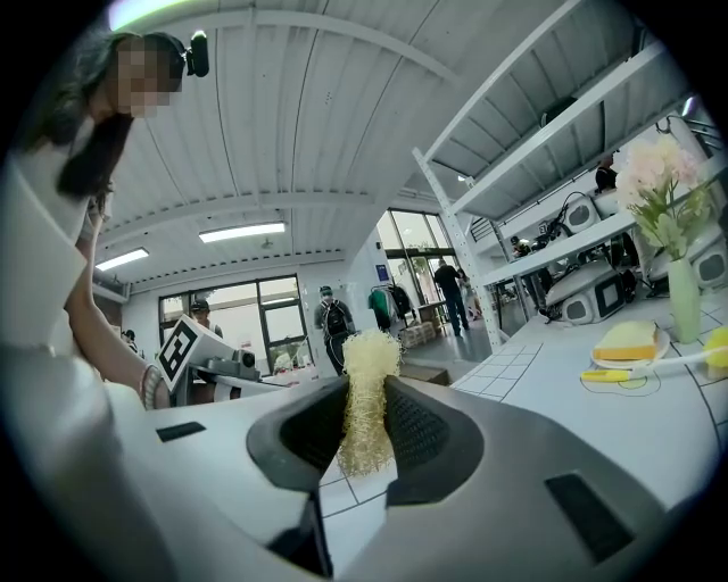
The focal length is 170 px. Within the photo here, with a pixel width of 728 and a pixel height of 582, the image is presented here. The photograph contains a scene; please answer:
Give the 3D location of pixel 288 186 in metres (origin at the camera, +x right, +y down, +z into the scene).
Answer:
(-1.035, -1.393, 1.913)

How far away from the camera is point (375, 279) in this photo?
4.24 metres

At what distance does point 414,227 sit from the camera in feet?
17.52

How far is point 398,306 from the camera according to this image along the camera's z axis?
155.55 inches

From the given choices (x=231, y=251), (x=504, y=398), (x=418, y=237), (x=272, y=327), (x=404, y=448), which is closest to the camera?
(x=404, y=448)

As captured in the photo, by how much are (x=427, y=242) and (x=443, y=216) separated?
1.71 m

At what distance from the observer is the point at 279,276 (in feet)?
12.17

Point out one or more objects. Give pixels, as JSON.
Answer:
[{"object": "pale yellow mesh scrubber", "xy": [372, 347]}]

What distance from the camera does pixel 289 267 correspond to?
3.77 metres

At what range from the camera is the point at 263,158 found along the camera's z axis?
4.641 ft

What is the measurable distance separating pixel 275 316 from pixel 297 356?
1.00m

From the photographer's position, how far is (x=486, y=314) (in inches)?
29.96

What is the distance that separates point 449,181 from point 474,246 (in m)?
2.80

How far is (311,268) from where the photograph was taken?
385.6 centimetres

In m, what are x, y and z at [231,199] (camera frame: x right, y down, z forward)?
(-1.742, -1.206, 1.691)

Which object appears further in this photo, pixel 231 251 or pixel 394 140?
pixel 231 251

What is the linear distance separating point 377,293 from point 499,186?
329.4 centimetres

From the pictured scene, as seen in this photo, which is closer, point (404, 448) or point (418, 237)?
point (404, 448)
